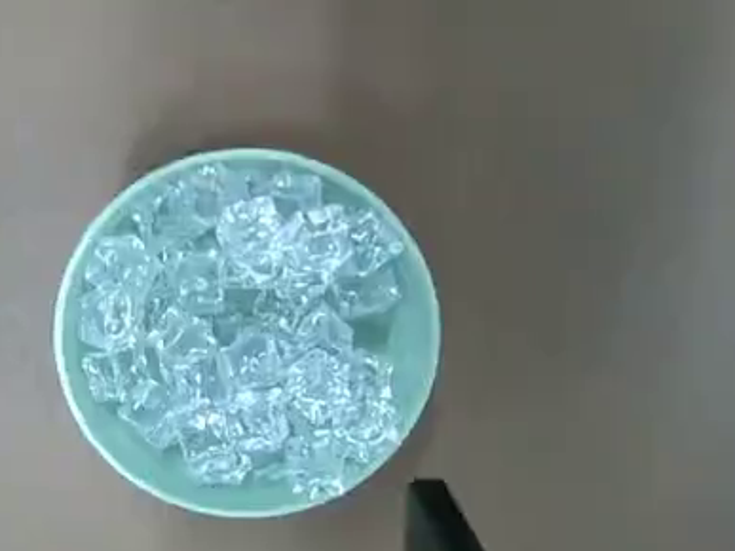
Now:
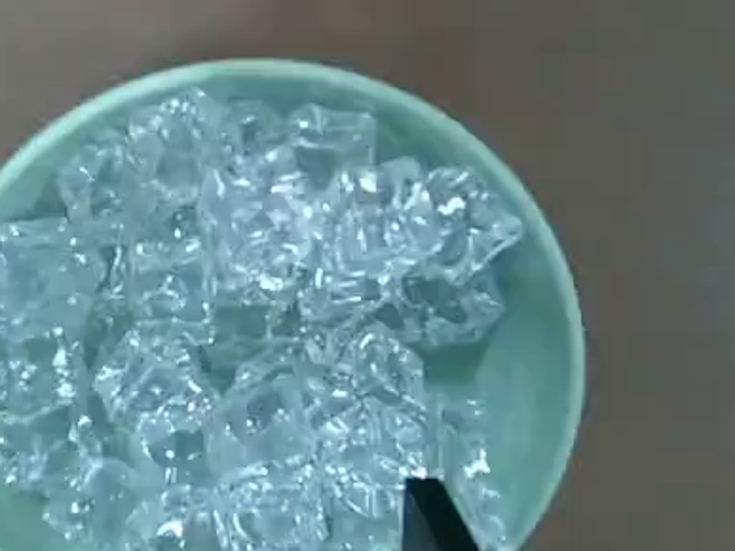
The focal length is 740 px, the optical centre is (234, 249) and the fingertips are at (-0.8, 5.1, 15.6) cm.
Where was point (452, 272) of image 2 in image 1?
[364, 274]
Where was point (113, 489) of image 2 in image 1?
[160, 400]
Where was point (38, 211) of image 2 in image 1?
[122, 229]
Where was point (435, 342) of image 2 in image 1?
[357, 316]
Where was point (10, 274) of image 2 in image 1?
[104, 267]
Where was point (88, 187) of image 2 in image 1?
[151, 216]
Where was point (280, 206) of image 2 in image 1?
[264, 230]
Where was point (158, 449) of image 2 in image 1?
[189, 375]
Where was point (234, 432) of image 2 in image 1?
[234, 368]
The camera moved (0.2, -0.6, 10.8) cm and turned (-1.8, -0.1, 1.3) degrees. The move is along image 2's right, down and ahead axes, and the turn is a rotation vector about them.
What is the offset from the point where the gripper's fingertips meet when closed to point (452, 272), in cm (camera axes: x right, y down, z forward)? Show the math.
Same point in image 1: (364, 274)
Lens distortion: small
With the camera's turn undone = (364, 274) rotated by (1.8, 0.1, -1.3) degrees = (366, 248)
Parallax in x = 366 - 452 = -86 px
Pixels from centre = 366 - 234 = 132 px
Depth = (focal length · move right - pixels from centre · move ahead) / parallax = (740 · 0.2 - 132 · 10.8) / (-86) = (148 - 1425.6) / (-86) = -1277.6 / (-86) = 14.9 cm
Right of the camera = (x - centre x) · depth / focal length = (452 - 234) · 14.9 / 740 = 4.4 cm
Down from the camera = (y - centre y) · depth / focal length = (272 - 249) · 14.9 / 740 = 0.5 cm
Offset = (right, down, depth) - fingertips = (4.4, 0.5, 14.9) - (-0.8, 5.1, 15.6) = (5.2, -4.6, -0.7) cm
Between the fingers? no
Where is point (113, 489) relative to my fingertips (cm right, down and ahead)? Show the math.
Same point in image 1: (160, 400)
Lens distortion: small
With the camera's turn undone = (160, 400) rotated by (1.8, 0.1, -1.3) degrees = (165, 378)
Parallax in y = 378 - 489 = -111 px
Pixels from centre = 378 - 249 = 129 px
Depth = (focal length · move down - pixels from centre · move ahead) / parallax = (740 · (-0.6) - 129 · 10.8) / (-111) = (-444 - 1393.2) / (-111) = -1837.2 / (-111) = 16.6 cm
Right of the camera = (x - centre x) · depth / focal length = (113 - 234) · 16.6 / 740 = -2.7 cm
Down from the camera = (y - centre y) · depth / focal length = (489 - 249) · 16.6 / 740 = 5.4 cm
Offset = (right, down, depth) - fingertips = (-2.7, 5.4, 16.6) - (-0.8, 5.1, 15.6) = (-1.9, 0.3, 1.0) cm
Between the fingers? maybe
